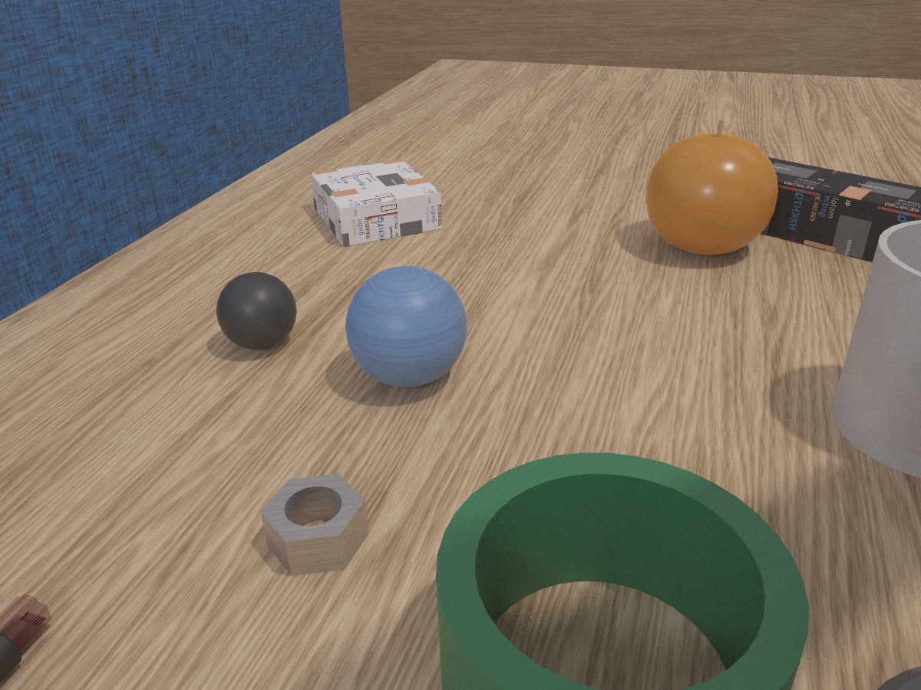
Guess how far the spot at pixel (307, 7) is from the lens. Roughly is fine. 98 centimeters
Checking: how far is the nut at pixel (320, 540) from my camera right now? Roughly is fine. 26 centimeters
Give an estimate of the distance between the box at pixel (376, 202) and the spot at pixel (453, 589). Roughly is fine. 35 centimeters
The ball at pixel (406, 326) vs the spot at pixel (719, 207), which is nearer the lens? The ball at pixel (406, 326)
farther from camera: the box at pixel (376, 202) than the spot at pixel (453, 589)? Answer yes or no. Yes
